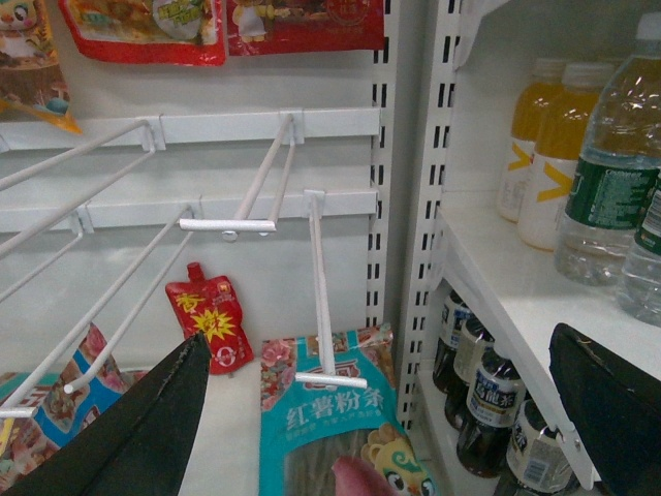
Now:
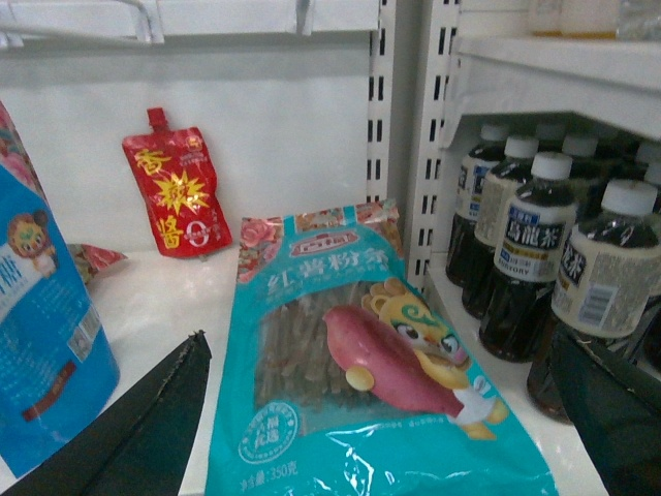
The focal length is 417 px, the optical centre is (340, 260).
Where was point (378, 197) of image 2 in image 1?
[376, 319]
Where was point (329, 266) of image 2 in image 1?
[336, 407]
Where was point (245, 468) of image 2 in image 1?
out of view
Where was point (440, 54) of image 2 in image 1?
[427, 218]
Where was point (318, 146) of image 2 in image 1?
[326, 284]
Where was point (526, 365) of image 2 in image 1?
[493, 481]
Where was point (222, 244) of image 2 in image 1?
[246, 361]
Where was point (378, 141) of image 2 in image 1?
[376, 278]
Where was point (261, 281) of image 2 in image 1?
[281, 411]
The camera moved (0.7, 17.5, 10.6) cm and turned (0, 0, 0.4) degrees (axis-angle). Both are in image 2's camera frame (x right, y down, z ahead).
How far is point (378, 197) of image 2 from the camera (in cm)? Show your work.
Match in image 1: (376, 319)
Lens distortion: small
Without the rotation = (376, 319) rotated by (0, 0, -0.4) degrees = (376, 319)
Parallax in y = 319 − 197 = 122 px
Pixels from centre = 319 − 260 = 59 px
Depth = (focal length × move down − pixels from centre × move ahead) / parallax = (417 × 17.5 − 59 × 10.6) / 122 = (7297.5 − 625.4) / 122 = 6672.1 / 122 = 54.7 cm
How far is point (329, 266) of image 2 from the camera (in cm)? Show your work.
Match in image 1: (336, 407)
Lens distortion: small
Without the rotation = (336, 407) rotated by (0, 0, -0.4) degrees = (337, 407)
Parallax in y = 407 − 266 = 141 px
Pixels from centre = 407 − 260 = 147 px
Depth = (focal length × move down − pixels from centre × move ahead) / parallax = (417 × 17.5 − 147 × 10.6) / 141 = (7297.5 − 1558.2) / 141 = 5739.3 / 141 = 40.7 cm
